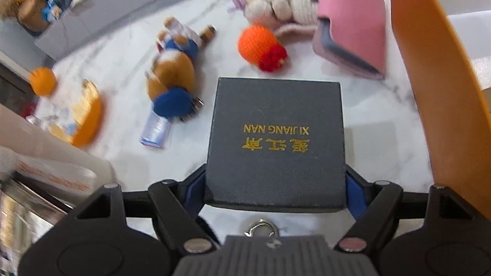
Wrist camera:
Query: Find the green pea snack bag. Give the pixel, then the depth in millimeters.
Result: I can't find the green pea snack bag in this picture.
Query: Tell me how wide the orange crochet ball is. Tell me briefly.
Result: 38mm, roughly.
Query: At which pixel can you see the dark grey box, and how far away, in millimeters?
Result: column 277, row 136, 121mm
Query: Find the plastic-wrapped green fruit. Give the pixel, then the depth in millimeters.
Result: This image doesn't seem to have a plastic-wrapped green fruit in it.
